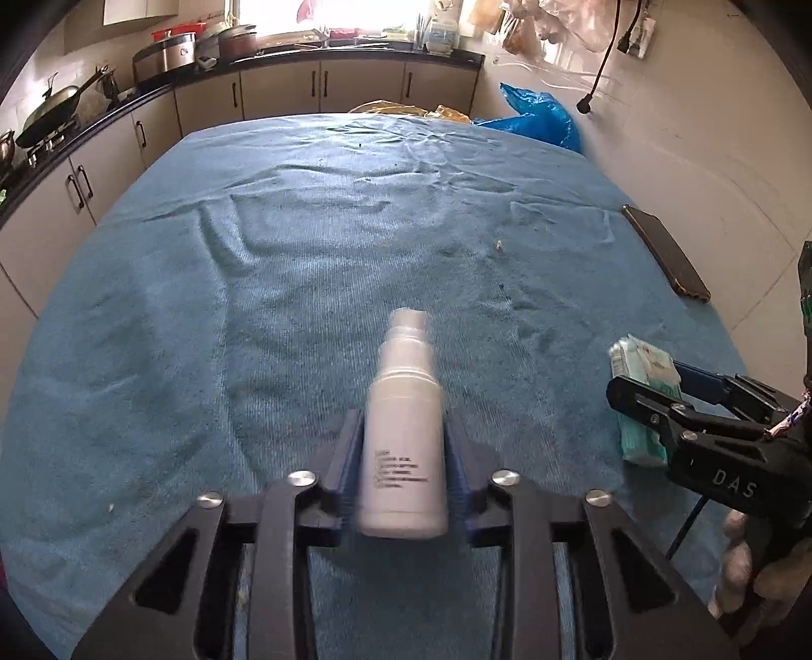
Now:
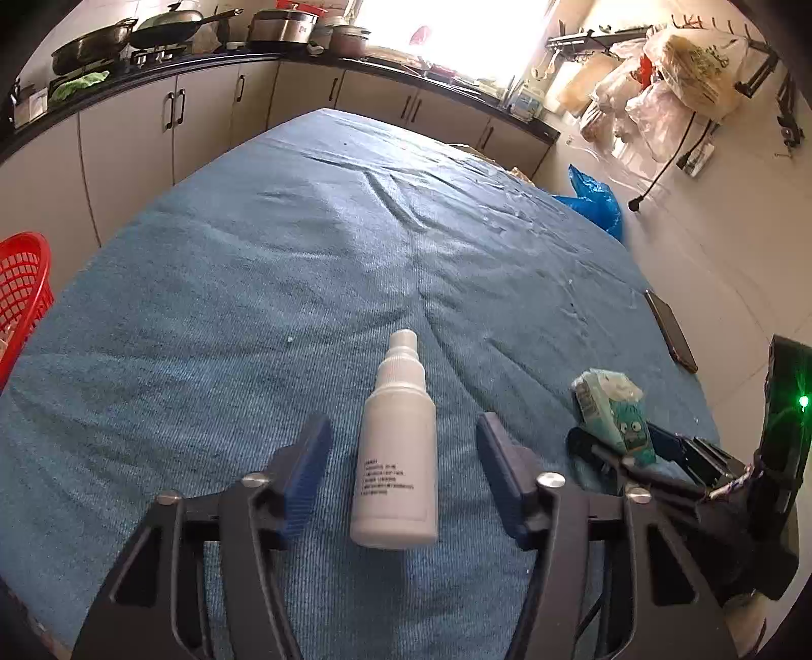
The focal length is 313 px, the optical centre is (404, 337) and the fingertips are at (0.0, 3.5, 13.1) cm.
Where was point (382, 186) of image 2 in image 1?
[212, 221]
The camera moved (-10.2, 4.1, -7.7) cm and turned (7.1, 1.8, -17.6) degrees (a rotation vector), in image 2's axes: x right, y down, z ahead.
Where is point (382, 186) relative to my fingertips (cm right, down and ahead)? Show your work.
Same point in image 1: (212, 221)
Lens distortion: too large to triangulate
Estimated depth: about 28.0 cm
Right of the camera: about -2.1 cm
Down from the camera: about -14.8 cm
From the fingertips = (right, down, depth) - fingertips = (-2.1, -14.8, 28.0) - (0.0, 3.5, 13.1) = (-2.1, -18.3, 14.9) cm
Would the fingertips close on that exact spot? no
